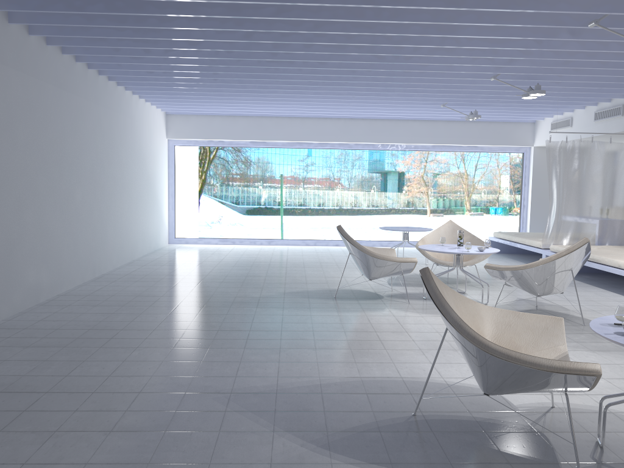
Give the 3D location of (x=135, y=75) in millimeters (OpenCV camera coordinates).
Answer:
(-2154, -1930, 6597)

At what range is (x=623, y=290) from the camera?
6311 mm

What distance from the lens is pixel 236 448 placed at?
2.36m

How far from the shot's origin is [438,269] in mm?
7732

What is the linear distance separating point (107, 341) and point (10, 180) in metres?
1.75

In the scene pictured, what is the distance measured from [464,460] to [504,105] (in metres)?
7.33

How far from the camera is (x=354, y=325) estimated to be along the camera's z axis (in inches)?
177

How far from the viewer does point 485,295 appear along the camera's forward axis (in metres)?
5.87

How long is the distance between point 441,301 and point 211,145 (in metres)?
8.47

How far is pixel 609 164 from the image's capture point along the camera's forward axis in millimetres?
7623

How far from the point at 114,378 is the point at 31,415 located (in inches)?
22.5

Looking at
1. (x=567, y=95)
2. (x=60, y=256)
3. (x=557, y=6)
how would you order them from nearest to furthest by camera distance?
(x=557, y=6) → (x=60, y=256) → (x=567, y=95)

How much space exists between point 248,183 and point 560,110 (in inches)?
252

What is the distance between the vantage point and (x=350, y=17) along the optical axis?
4.25 meters

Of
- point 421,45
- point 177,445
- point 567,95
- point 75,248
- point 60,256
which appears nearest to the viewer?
point 177,445

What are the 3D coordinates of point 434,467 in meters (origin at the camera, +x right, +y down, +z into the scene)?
(0.51, 0.96, 2.23)

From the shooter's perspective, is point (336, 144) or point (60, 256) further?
point (336, 144)

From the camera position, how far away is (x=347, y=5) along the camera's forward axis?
12.8 ft

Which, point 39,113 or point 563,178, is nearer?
point 39,113

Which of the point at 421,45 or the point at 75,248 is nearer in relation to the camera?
the point at 421,45

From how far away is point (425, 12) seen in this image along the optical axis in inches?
168

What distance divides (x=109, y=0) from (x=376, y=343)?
10.9 ft

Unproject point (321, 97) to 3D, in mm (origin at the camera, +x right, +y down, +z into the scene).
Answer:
(141, -2044, 8072)
